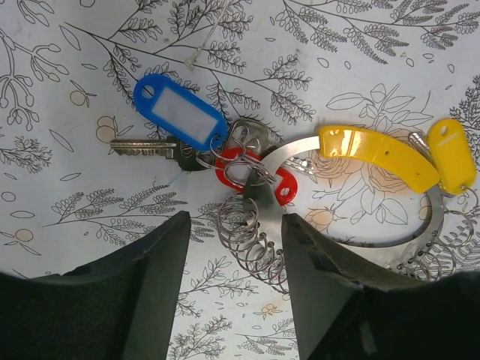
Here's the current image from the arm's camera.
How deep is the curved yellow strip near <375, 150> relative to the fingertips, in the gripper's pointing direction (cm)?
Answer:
approximately 3.4 cm
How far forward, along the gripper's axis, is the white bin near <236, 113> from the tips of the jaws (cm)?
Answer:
no white bin in view
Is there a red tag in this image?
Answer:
yes
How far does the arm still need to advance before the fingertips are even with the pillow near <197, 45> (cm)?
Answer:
no pillow in view
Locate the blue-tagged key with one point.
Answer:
<180, 112>
